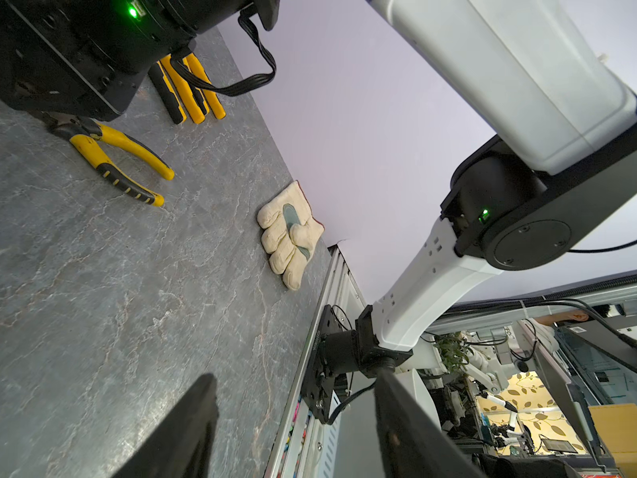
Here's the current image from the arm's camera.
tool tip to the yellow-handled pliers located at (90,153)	0.25 meters.
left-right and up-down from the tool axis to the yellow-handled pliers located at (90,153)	Left 0.17 meters, then up 0.04 meters.
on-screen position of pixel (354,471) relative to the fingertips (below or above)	Below.
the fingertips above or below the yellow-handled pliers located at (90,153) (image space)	Below.
